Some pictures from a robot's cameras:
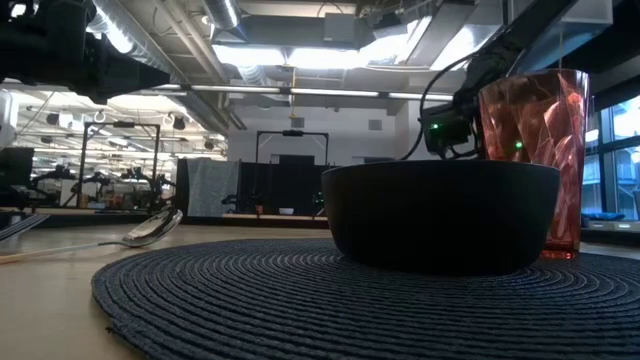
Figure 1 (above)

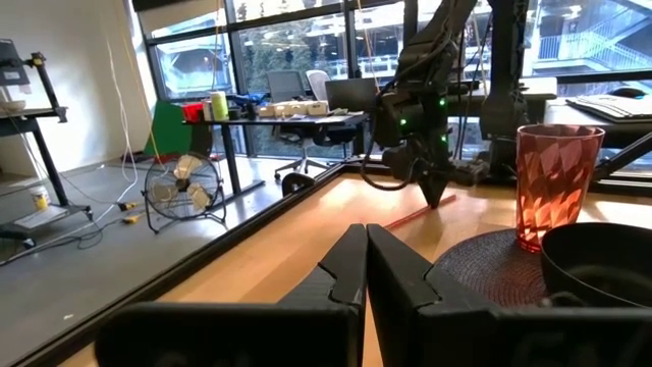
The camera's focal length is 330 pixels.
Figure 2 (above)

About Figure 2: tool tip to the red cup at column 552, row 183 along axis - 294 mm
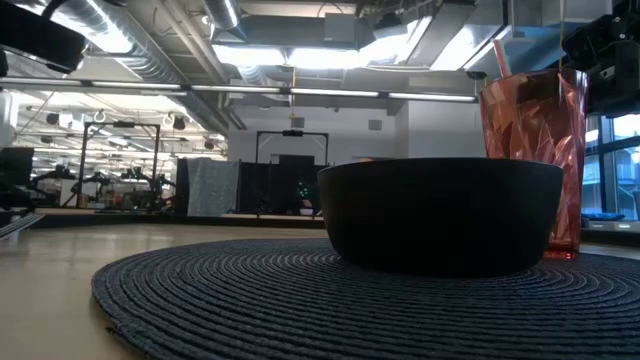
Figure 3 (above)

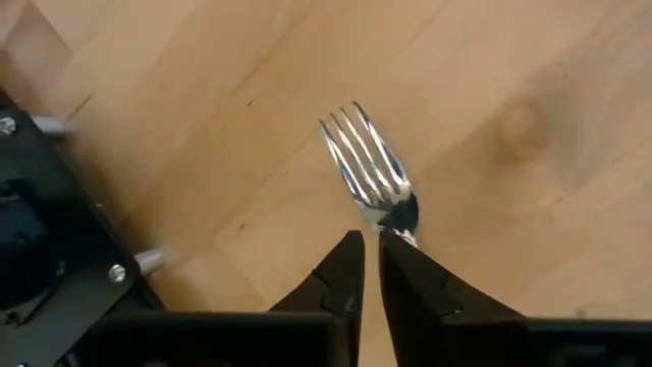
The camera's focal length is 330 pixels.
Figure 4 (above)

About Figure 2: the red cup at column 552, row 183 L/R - right
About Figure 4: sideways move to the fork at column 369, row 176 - 12 mm right
